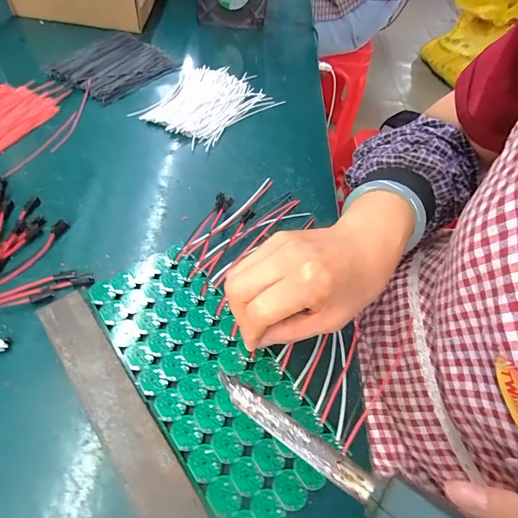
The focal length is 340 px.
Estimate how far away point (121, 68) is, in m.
0.490
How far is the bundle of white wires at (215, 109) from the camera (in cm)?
46.3
